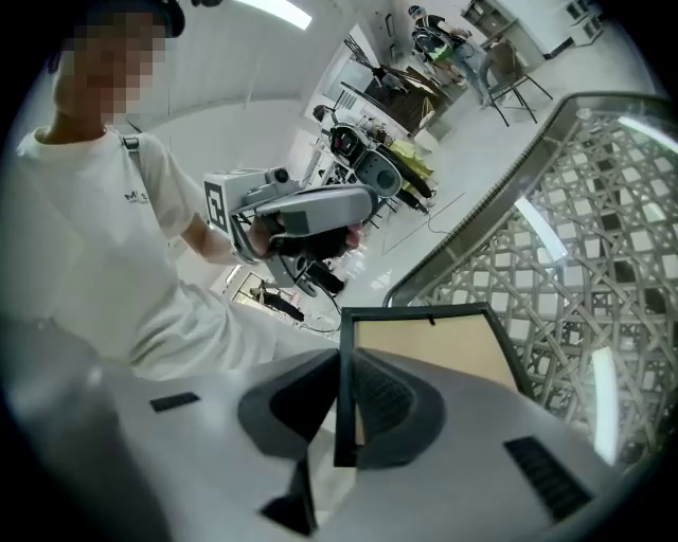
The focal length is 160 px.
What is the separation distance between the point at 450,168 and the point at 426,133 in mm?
1322

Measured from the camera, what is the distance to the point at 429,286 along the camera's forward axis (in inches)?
10.18

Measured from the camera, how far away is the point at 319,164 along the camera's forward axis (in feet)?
10.70

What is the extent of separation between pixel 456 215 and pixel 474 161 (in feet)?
2.49

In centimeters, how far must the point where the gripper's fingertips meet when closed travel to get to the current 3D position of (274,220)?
12.1

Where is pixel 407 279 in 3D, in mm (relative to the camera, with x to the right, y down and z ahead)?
(130, 21, 316)

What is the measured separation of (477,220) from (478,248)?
54 mm

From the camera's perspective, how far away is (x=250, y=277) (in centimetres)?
348.7

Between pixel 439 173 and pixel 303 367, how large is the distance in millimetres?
2452

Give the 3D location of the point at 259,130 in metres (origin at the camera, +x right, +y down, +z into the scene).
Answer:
(-1.476, -2.413, 2.047)

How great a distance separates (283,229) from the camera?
0.15 m

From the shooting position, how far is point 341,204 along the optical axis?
0.12 meters

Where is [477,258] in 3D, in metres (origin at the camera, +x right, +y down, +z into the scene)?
(0.198, -0.016, 0.198)

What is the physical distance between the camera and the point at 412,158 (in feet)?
5.08

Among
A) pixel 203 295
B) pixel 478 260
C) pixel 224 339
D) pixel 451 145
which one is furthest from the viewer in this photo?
pixel 451 145

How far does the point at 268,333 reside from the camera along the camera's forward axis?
0.928ft

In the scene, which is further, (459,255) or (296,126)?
(296,126)

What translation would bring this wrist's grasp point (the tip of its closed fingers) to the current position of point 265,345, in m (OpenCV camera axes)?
(-0.139, 0.088, 0.155)

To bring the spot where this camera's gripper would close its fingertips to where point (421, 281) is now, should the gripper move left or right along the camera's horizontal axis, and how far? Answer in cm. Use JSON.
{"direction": "right", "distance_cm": 15.2}

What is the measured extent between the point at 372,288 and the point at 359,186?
1.81 meters

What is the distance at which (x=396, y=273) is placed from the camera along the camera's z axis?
1570 millimetres

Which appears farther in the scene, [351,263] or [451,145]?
[351,263]

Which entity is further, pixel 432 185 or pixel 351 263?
pixel 351 263

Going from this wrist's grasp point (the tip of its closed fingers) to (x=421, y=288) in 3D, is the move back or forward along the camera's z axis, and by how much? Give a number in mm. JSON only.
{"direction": "forward", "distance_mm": 167}

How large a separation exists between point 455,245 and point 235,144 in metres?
3.10

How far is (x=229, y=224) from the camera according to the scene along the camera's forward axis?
14.4 cm

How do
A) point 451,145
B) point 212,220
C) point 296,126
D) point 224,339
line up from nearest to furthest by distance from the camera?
point 212,220, point 224,339, point 451,145, point 296,126
